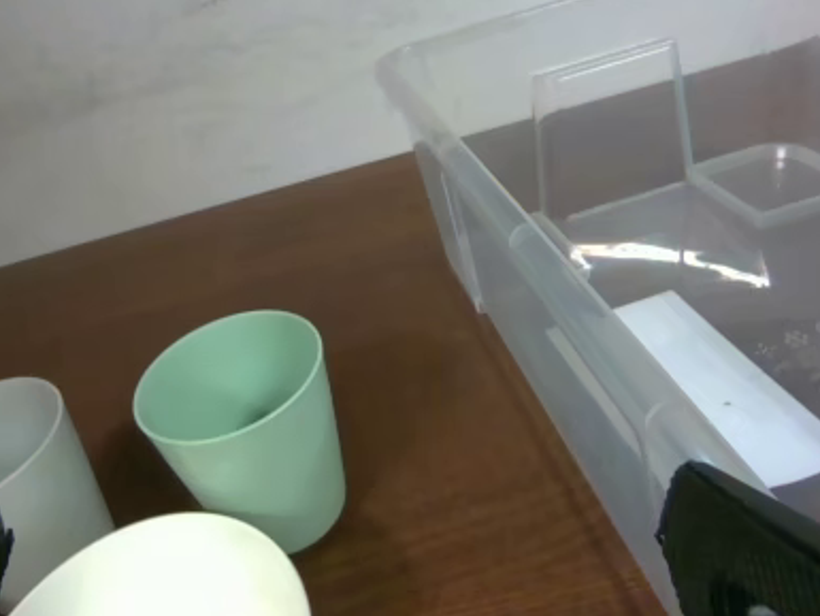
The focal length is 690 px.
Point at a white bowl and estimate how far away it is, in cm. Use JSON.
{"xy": [184, 578], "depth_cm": 26.7}
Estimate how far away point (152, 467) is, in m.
0.364
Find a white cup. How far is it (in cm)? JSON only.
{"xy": [1, 429], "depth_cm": 31.5}
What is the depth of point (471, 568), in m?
0.270
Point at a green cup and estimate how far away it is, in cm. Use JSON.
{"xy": [233, 393], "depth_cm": 31.7}
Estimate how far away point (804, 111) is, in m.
0.422
